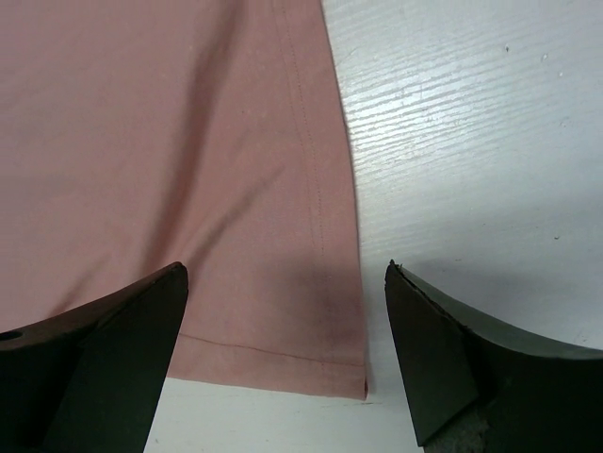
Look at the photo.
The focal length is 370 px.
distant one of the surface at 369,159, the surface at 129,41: The surface at 129,41
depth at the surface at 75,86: 25 cm
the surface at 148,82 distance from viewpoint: 23 cm
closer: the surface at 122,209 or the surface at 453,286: The surface at 453,286
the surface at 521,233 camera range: 18 cm
